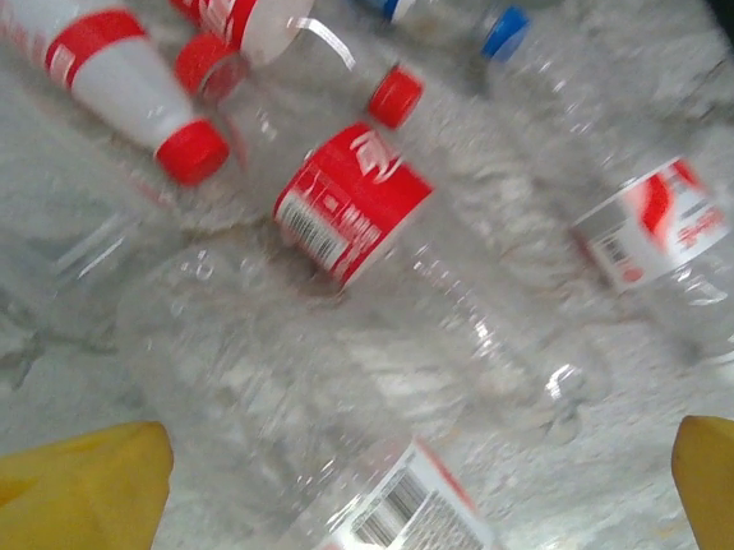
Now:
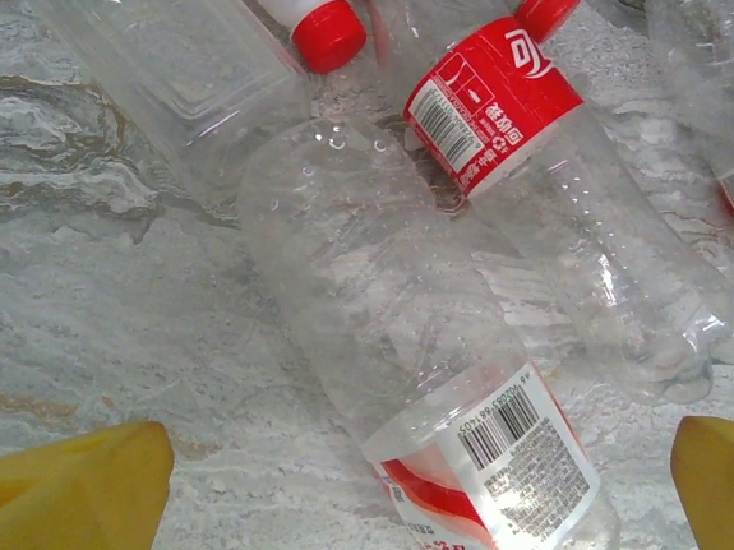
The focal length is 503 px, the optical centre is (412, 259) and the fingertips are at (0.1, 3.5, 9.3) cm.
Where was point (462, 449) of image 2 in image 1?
[359, 542]
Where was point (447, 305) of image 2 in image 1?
[328, 408]
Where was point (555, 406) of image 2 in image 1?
[445, 477]
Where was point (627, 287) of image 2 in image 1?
[501, 343]
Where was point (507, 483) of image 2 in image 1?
out of view
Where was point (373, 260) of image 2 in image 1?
[253, 379]
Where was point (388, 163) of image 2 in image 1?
[256, 283]
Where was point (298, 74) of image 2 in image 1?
[160, 207]
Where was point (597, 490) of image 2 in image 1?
[491, 545]
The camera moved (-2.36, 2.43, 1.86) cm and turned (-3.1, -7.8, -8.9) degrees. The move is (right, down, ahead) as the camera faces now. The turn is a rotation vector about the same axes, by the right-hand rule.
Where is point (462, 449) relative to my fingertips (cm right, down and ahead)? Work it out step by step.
In image 1: (359, 542)
Lens distortion: small
With the camera's turn undone = (359, 542) rotated by (3.1, 7.8, 8.9) degrees = (389, 499)
Disparity in x = 389 − 462 = -73 px
Pixels from centre = 389 − 412 = -23 px
Depth = (focal length × move right − pixels from centre × move ahead) / disparity = (503 × (-2.36) − (-23) × 1.86) / (-73) = (-1187.08 − (-42.78)) / (-73) = -1144.3 / (-73) = 15.7 cm
Right of the camera = (x − centre x) × depth / focal length = (462 − 412) × 15.7 / 503 = 1.6 cm
Down from the camera = (y − centre y) × depth / focal length = (449 − 259) × 15.7 / 503 = 5.9 cm
From the fingertips = (right, down, depth) − fingertips = (1.6, 5.9, 15.7) − (0.1, 3.5, 9.3) = (1.5, 2.4, 6.4) cm
If I closed now, would that point be between the fingertips? no
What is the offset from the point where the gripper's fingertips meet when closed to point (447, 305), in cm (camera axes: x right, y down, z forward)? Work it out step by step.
In image 1: (328, 408)
Lens distortion: small
With the camera's turn undone = (328, 408) rotated by (3.1, 7.8, 8.9) degrees = (378, 368)
Disparity in x = 378 − 447 = -69 px
Pixels from centre = 378 − 412 = -34 px
Depth = (focal length × move right − pixels from centre × move ahead) / disparity = (503 × (-2.36) − (-34) × 1.86) / (-69) = (-1187.08 − (-63.24)) / (-69) = -1123.84 / (-69) = 16.3 cm
Right of the camera = (x − centre x) × depth / focal length = (447 − 412) × 16.3 / 503 = 1.1 cm
Down from the camera = (y − centre y) × depth / focal length = (305 − 259) × 16.3 / 503 = 1.5 cm
From the fingertips = (right, down, depth) − fingertips = (1.1, 1.5, 16.3) − (0.1, 3.5, 9.3) = (1.0, -2.0, 7.0) cm
If I closed now, would that point be between the fingertips? no
